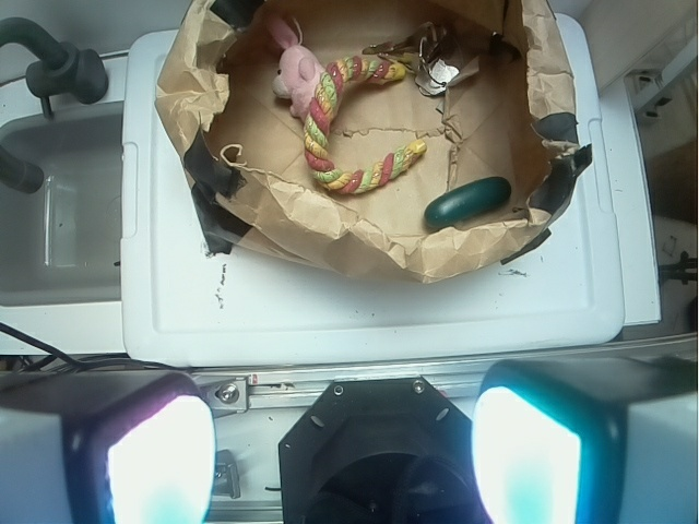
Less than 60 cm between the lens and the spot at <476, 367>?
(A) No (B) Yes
(B) Yes
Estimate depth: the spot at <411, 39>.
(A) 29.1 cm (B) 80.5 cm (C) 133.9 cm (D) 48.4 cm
(A) 29.1 cm
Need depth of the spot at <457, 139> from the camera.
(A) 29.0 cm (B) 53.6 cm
(A) 29.0 cm
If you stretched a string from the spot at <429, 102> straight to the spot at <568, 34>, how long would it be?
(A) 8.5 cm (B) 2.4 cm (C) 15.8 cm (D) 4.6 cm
(C) 15.8 cm
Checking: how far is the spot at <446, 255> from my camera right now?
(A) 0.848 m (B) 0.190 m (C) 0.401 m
(B) 0.190 m
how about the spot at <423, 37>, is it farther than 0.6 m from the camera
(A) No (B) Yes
(A) No
